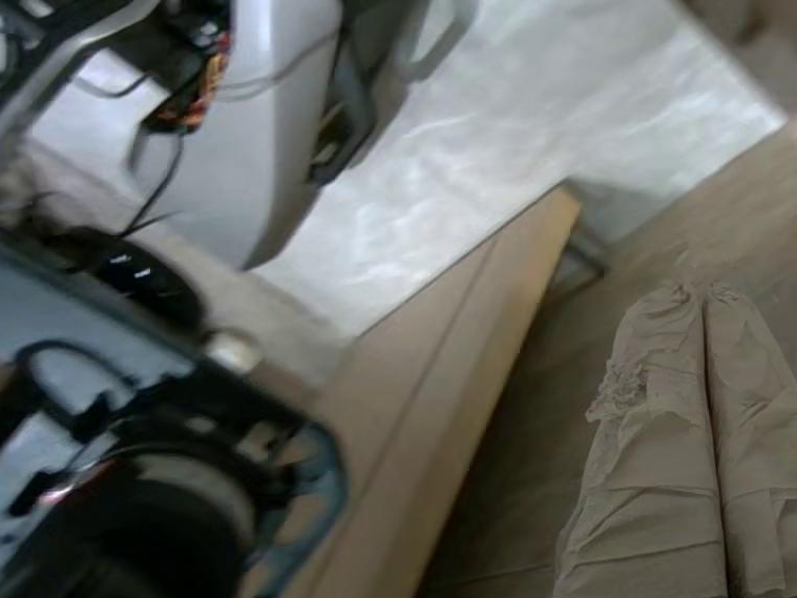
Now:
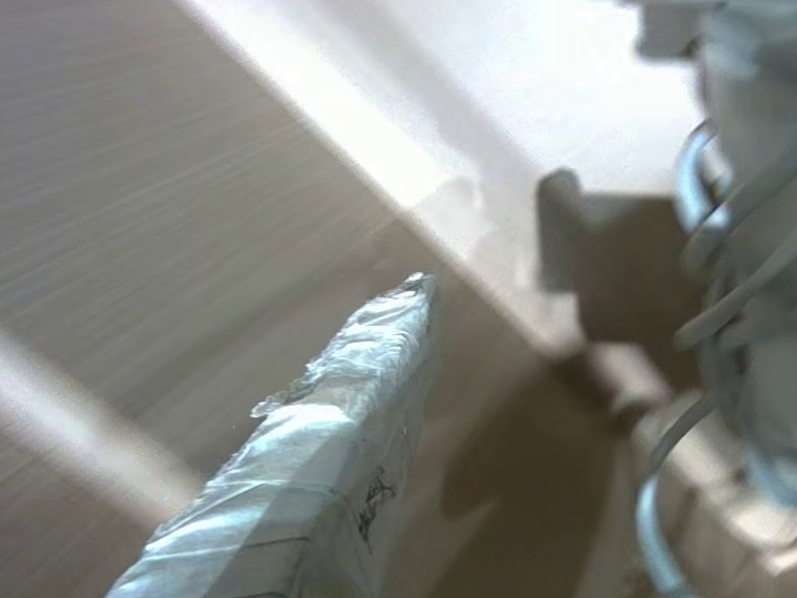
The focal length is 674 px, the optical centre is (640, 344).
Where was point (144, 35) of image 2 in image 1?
out of view
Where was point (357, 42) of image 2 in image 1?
out of view
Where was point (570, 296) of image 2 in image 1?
out of view
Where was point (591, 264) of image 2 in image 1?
out of view
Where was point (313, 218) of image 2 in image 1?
out of view
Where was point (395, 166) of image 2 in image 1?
out of view
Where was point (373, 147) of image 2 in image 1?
out of view
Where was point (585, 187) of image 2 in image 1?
out of view
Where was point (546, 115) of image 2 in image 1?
out of view
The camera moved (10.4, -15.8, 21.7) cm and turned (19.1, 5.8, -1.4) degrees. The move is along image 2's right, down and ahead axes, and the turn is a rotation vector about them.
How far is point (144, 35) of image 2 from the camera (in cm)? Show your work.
In image 1: out of view, so can't triangulate
Depth ~ 18.6 cm
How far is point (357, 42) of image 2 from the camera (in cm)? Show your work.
In image 1: out of view, so can't triangulate
Depth ~ 20.7 cm
